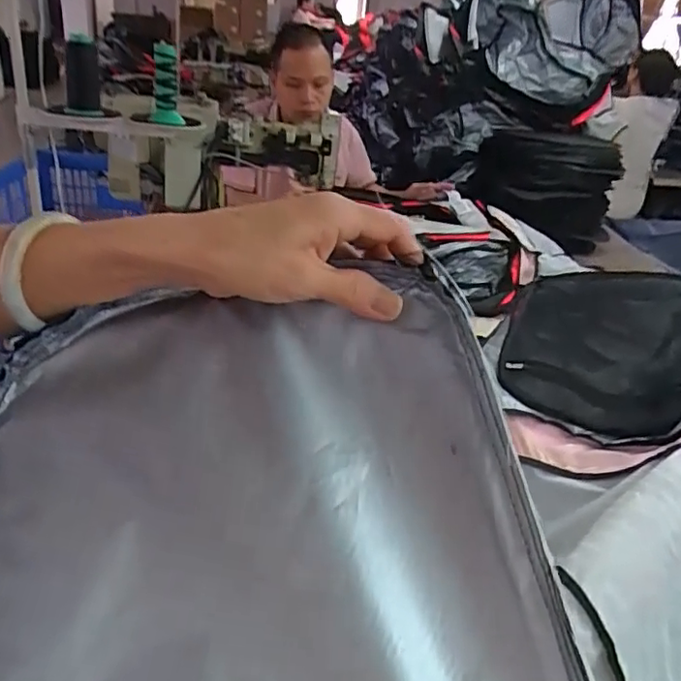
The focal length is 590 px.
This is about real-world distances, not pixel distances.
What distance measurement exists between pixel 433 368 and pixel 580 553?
14.22 inches

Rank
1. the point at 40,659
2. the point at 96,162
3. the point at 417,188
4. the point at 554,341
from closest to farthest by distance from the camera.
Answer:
the point at 40,659 → the point at 554,341 → the point at 96,162 → the point at 417,188

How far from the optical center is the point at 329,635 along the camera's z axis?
0.896 ft

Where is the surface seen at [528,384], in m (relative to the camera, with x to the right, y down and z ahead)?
(0.271, 0.063, 0.844)

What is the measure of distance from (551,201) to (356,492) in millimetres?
1585

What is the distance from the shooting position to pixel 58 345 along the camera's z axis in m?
0.339

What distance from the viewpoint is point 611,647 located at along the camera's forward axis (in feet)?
1.756

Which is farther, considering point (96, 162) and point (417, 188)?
point (417, 188)

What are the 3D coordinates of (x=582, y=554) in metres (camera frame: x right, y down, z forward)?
(0.231, 0.204, 0.559)

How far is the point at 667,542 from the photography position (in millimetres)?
557

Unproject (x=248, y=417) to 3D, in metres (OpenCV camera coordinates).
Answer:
(-0.049, 0.040, 0.314)

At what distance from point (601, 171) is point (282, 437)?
5.613 feet

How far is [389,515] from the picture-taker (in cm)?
28.9

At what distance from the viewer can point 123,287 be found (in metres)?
0.326

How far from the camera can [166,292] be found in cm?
34.4

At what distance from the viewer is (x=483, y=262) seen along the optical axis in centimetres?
141.1

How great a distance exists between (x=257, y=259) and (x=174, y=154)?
108.5cm

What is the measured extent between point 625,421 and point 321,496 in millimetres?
645

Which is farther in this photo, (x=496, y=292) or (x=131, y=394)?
(x=496, y=292)

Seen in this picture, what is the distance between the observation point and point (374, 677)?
0.869ft

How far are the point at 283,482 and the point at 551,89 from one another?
5.995ft

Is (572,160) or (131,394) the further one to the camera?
(572,160)

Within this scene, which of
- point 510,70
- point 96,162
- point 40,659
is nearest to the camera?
point 40,659
